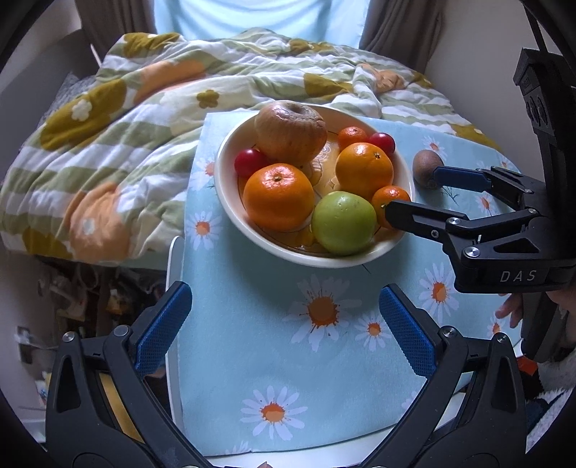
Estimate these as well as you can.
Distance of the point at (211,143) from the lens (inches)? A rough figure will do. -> 10 in
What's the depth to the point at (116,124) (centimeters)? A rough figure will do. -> 44 cm
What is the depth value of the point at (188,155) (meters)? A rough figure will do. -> 0.40 m
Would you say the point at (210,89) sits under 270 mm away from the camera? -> no
